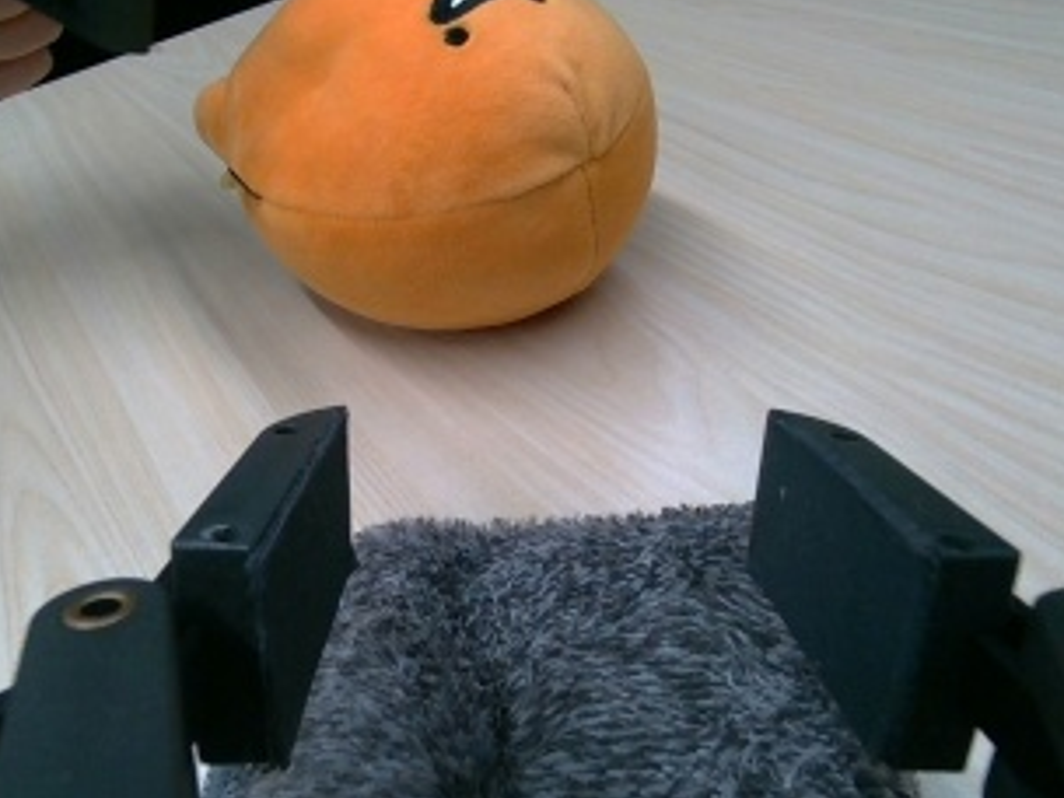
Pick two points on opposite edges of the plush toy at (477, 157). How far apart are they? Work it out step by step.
Physical size ≈ 13.0 cm
Edge pixels: (222, 157), (652, 157)
Apparent size = 652 − 222 = 430 px
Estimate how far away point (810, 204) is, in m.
0.285
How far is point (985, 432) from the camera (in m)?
0.199
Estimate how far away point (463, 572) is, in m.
0.164
